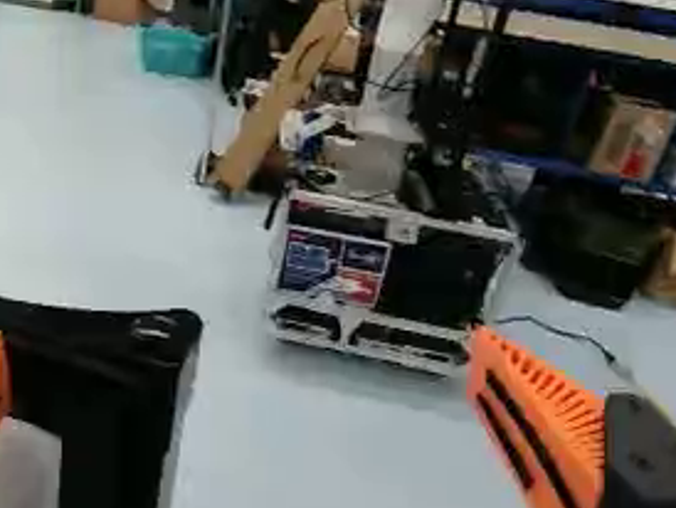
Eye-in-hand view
Less than 100 centimetres between the lens and pixel (548, 260)?
=> Nope
How far into the scene is pixel (198, 198), counting from the camera in centimetres? No need to be exact. Don't use digits.
=> Two hundred thirty-four centimetres
I need to know if pixel (238, 149) is closer than 400 centimetres to the camera.
=> Yep
Need the closer of pixel (669, 385) and pixel (447, 440) to the camera.
=> Pixel (447, 440)
distance from camera to pixel (92, 18) in centimetres? No need to be exact. Don't use digits.
=> Five hundred ninety-five centimetres
